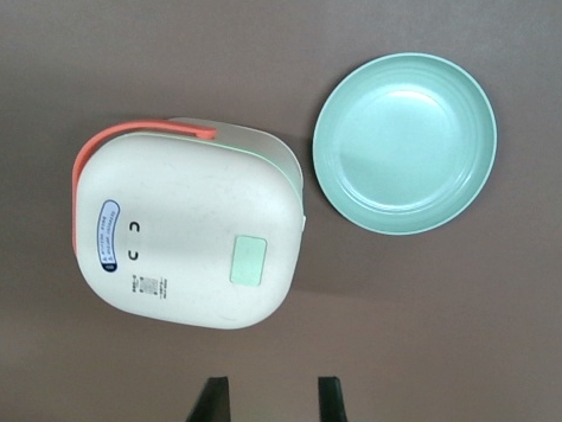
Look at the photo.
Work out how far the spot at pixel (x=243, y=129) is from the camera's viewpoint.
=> 47.0 cm.
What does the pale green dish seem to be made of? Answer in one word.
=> Plastic
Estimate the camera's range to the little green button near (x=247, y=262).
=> 37.2 cm.
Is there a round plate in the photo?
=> Yes, there is a round plate.
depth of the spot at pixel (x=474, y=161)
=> 50.2 cm.
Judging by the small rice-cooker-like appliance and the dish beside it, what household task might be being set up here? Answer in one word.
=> Cooking
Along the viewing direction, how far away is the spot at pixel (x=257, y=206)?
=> 35.9 cm.
